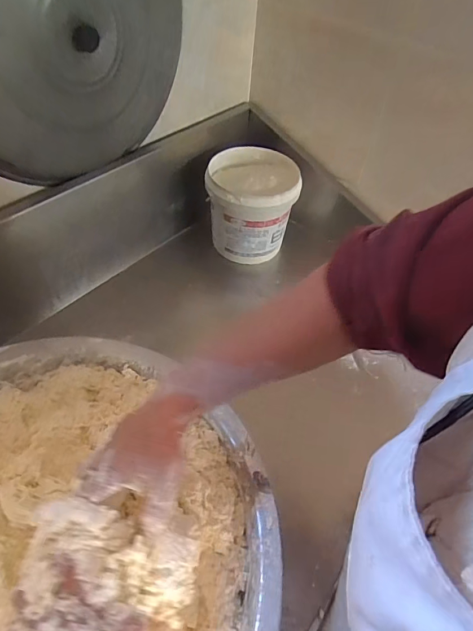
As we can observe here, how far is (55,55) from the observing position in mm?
585

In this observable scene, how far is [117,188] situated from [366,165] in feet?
2.051

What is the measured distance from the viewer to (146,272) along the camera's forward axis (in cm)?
92.6

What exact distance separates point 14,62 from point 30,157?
0.150 m

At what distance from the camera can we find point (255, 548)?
45.1 centimetres

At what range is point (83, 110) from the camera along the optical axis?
0.683 meters

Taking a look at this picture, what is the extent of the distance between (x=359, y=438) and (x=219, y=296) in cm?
42.4

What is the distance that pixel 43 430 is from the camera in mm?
522

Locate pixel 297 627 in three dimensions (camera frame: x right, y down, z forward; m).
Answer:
(0.079, 0.405, 0.519)

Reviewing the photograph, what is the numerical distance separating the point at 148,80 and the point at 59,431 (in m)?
0.640

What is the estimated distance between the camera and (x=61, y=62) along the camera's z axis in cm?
59.9

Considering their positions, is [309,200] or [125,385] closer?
[125,385]

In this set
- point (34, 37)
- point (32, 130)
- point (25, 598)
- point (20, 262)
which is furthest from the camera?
point (20, 262)

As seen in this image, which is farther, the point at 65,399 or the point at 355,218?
the point at 355,218

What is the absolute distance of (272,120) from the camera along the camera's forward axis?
1060 mm

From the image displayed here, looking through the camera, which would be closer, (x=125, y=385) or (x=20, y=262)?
(x=125, y=385)

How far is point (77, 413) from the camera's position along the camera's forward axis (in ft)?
1.806

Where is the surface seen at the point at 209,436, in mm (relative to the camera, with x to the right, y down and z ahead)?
(-36, 164, 541)

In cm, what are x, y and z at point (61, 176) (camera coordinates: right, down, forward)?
(-31.8, -25.3, 72.6)

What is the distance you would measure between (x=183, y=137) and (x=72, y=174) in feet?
0.971

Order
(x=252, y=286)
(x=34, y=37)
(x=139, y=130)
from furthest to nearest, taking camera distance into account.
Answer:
1. (x=252, y=286)
2. (x=139, y=130)
3. (x=34, y=37)

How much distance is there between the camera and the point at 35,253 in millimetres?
757

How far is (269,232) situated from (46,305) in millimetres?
503
